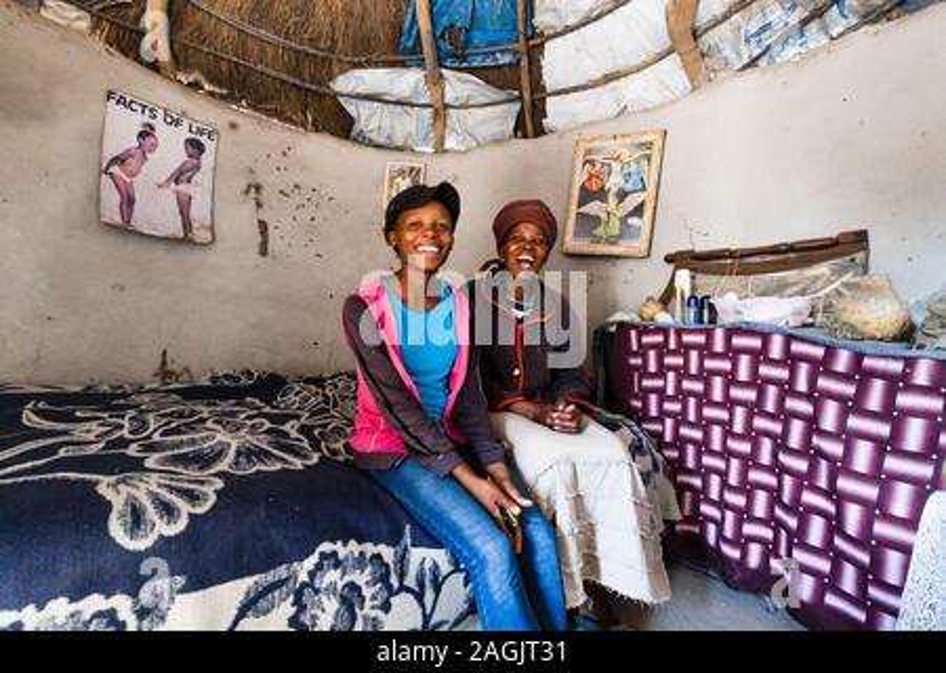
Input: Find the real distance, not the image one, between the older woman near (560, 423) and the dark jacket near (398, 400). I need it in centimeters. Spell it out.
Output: Fifty-one centimetres
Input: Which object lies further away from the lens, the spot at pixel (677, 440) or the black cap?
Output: The spot at pixel (677, 440)
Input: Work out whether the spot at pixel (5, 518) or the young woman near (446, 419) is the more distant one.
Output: The young woman near (446, 419)
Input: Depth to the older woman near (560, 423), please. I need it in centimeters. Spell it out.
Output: One hundred sixty-two centimetres
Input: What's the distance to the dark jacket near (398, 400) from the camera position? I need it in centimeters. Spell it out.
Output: One hundred forty-one centimetres
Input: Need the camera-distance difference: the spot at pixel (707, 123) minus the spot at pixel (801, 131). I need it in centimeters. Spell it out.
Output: Thirty-one centimetres
